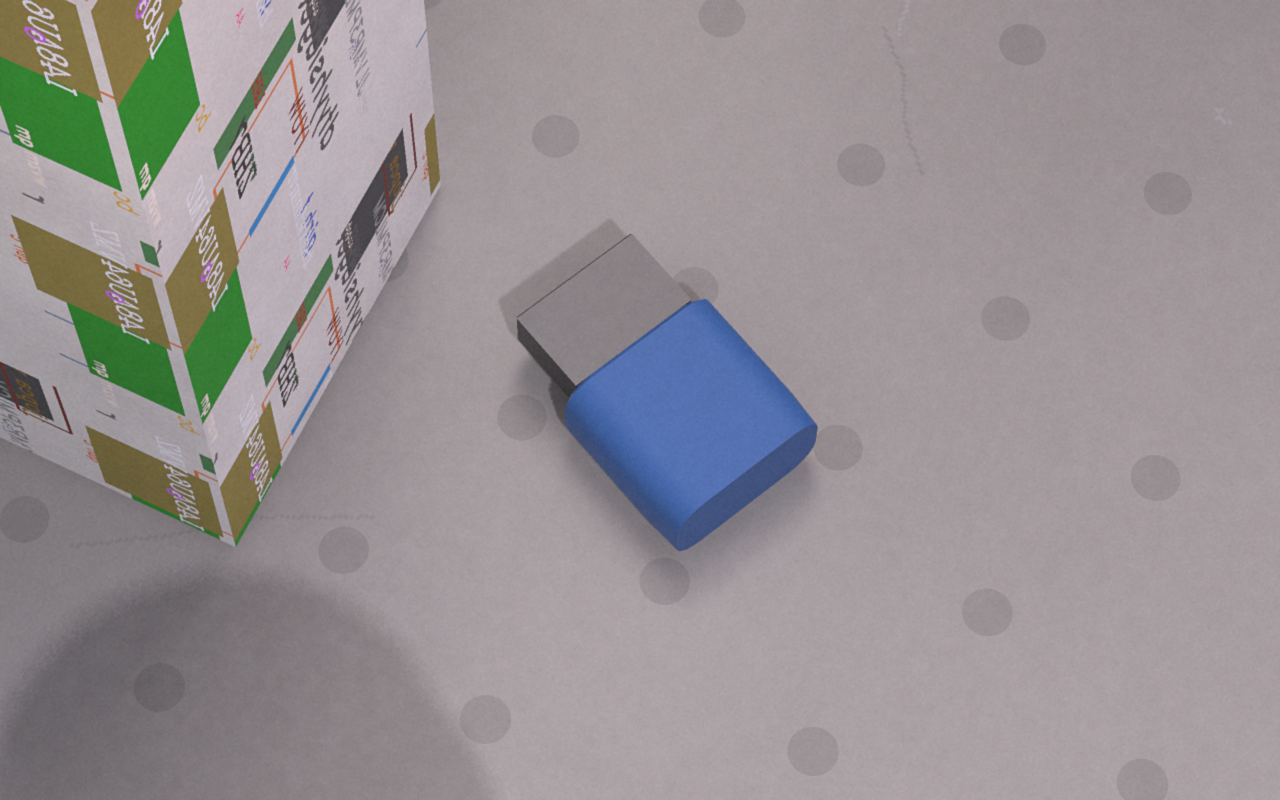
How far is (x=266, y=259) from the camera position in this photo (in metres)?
0.449

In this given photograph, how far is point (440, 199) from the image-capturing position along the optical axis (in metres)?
0.519

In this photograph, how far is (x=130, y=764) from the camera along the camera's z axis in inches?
19.06

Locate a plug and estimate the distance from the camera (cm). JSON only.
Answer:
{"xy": [665, 393], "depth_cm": 49.1}

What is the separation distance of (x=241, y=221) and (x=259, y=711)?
86mm

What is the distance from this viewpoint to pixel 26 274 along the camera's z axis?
0.434m

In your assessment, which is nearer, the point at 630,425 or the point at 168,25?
the point at 168,25

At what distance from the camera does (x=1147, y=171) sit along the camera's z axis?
52.2 cm

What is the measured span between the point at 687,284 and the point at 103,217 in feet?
0.428

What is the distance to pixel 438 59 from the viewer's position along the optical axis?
52.8 cm

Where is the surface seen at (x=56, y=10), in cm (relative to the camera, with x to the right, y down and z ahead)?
(-6.0, -4.0, 35.7)

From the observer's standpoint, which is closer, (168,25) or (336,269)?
(168,25)

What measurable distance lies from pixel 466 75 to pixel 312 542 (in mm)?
79

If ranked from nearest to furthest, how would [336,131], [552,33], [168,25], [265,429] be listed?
[168,25]
[336,131]
[265,429]
[552,33]

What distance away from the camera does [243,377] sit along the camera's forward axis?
1.518 feet

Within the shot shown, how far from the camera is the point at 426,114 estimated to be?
0.494 metres

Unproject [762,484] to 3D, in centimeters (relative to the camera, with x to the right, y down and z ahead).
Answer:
(1.8, 1.2, 49.7)

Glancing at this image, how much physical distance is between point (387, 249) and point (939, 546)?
9.1 centimetres
